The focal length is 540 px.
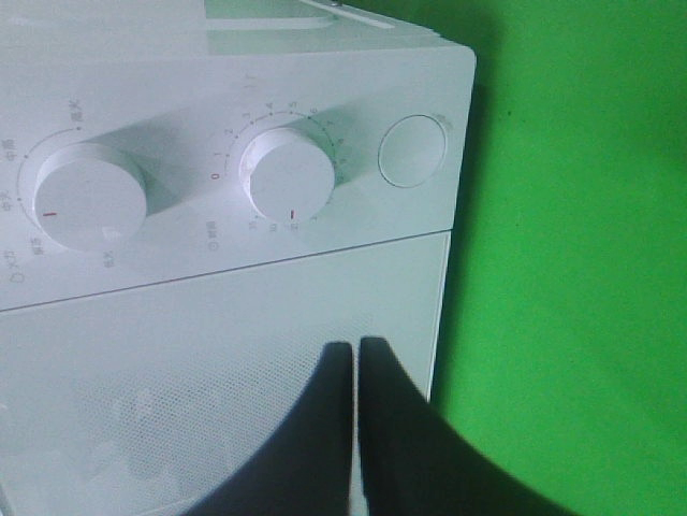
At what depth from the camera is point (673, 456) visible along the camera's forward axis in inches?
7.54

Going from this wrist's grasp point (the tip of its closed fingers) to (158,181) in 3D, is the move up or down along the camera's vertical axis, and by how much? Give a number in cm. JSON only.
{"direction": "up", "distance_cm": 5.4}

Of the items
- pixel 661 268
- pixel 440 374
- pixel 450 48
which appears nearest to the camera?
pixel 661 268

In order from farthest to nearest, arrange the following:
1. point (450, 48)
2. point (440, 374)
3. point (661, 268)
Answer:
point (440, 374)
point (450, 48)
point (661, 268)

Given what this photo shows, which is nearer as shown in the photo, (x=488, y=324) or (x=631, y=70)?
(x=631, y=70)

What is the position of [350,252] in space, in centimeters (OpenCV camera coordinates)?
(0.3, 0.7, 26.3)

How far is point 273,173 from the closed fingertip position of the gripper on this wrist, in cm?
11.2

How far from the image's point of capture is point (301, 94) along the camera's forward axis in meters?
0.218

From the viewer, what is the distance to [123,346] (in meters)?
0.243

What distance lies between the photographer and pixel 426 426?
0.084 meters

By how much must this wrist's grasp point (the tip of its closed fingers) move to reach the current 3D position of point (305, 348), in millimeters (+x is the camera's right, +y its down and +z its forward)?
(-21, 26, 161)

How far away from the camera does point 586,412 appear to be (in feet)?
0.746

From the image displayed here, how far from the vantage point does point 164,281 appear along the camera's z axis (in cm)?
23.4

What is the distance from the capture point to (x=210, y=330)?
0.837ft

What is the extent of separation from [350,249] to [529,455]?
0.439ft

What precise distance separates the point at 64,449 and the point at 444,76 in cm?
24.7

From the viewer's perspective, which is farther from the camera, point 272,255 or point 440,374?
point 440,374

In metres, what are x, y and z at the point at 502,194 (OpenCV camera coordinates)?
(0.076, -0.022, 0.259)

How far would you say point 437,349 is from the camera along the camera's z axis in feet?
1.120

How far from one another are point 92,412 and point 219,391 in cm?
5.8

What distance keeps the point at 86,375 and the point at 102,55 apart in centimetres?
13.9

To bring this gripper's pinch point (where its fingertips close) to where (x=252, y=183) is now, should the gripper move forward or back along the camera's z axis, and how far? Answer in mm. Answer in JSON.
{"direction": "forward", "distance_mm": 91}

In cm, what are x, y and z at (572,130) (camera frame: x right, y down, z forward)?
(9.0, -4.3, 21.4)

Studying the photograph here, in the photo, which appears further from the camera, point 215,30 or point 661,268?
point 215,30

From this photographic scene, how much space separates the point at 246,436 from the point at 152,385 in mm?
66

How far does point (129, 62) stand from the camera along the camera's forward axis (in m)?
0.193

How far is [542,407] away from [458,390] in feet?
0.230
